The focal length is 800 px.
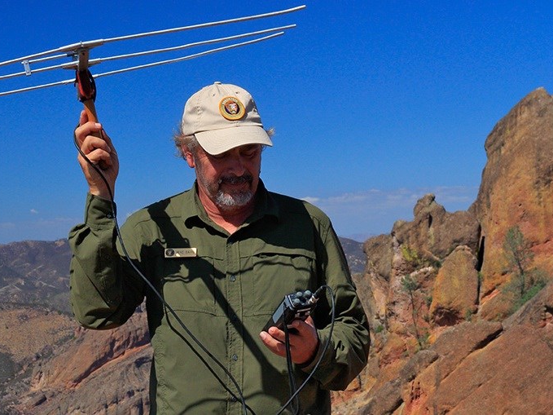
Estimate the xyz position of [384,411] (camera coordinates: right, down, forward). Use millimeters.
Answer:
(3555, 6739, 26295)

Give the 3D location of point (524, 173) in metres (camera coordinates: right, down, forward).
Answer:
(13.32, -1.84, 42.38)

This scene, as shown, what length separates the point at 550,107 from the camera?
4295cm

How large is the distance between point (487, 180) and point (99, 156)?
1722 inches

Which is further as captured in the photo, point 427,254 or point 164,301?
point 427,254

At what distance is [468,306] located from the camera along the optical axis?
1597 inches

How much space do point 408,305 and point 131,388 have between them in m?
35.6

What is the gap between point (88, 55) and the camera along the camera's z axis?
370 centimetres

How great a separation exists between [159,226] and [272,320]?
772 mm

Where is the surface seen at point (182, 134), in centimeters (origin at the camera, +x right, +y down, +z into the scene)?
(-47, -37, 406)

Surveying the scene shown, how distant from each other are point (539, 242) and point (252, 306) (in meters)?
40.1

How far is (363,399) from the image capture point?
37.8 metres

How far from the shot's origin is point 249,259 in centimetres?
385

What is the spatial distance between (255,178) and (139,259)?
670 mm

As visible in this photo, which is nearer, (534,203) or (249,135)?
(249,135)

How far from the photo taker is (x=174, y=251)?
3.82m

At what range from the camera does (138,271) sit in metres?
3.62

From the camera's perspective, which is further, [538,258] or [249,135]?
[538,258]

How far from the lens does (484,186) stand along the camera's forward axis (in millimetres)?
45865

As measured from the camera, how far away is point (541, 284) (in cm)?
3775

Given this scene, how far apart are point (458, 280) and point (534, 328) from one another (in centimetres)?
1758
